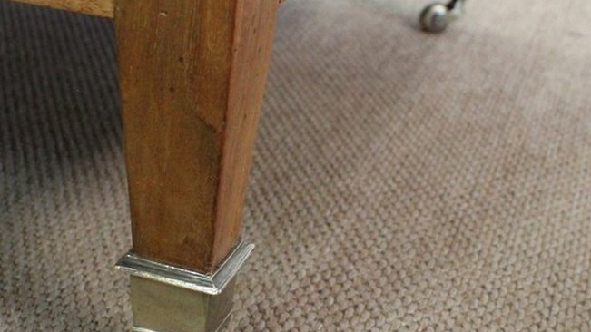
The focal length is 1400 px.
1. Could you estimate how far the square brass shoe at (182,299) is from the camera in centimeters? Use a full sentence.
The distance between the lens and the square brass shoe at (182,299) is 52.4 centimeters.
